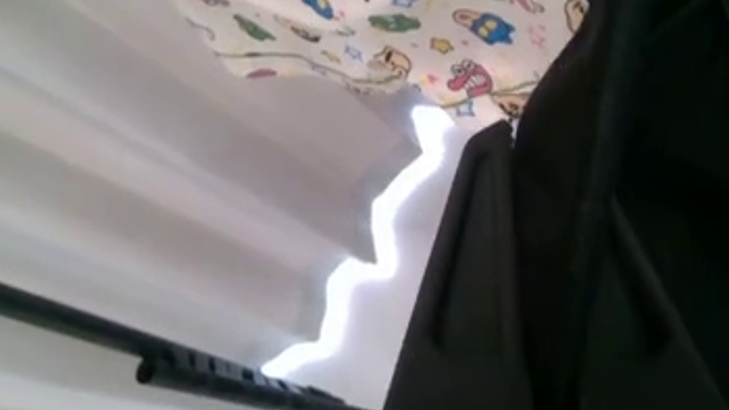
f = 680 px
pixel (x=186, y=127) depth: 114.8 centimetres
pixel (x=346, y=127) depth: 138.0 centimetres
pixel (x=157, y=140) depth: 112.5 centimetres
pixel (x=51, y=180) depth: 104.4 centimetres
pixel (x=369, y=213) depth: 149.7 centimetres
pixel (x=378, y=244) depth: 146.7 centimetres
